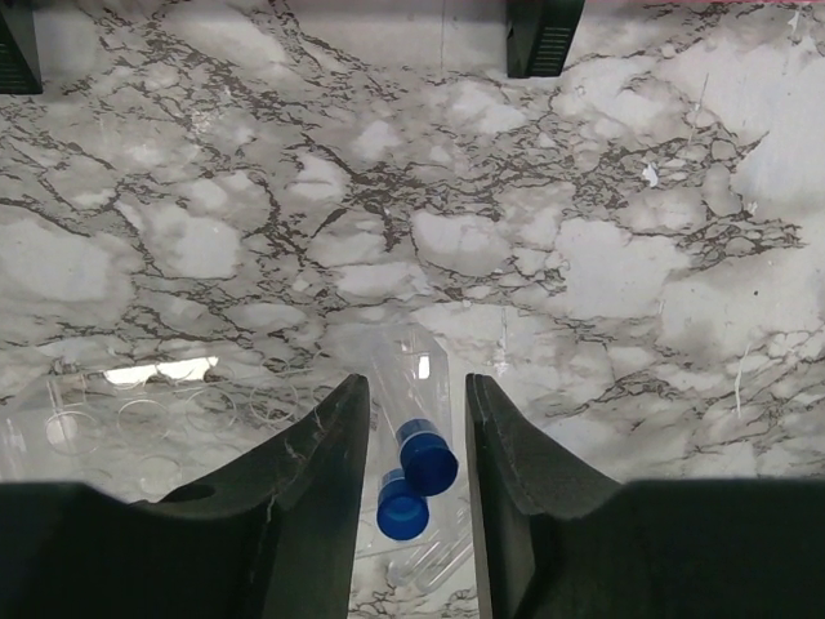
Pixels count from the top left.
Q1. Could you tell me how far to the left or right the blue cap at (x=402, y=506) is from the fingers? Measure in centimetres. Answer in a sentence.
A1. The lateral offset of the blue cap at (x=402, y=506) from the gripper fingertips is 0.3 cm left.

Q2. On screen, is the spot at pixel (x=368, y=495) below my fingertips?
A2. Yes.

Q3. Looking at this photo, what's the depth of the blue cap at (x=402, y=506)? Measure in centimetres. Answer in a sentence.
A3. The blue cap at (x=402, y=506) lies at roughly 12.2 cm from the camera.

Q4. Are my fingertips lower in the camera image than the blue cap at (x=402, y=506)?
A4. No.

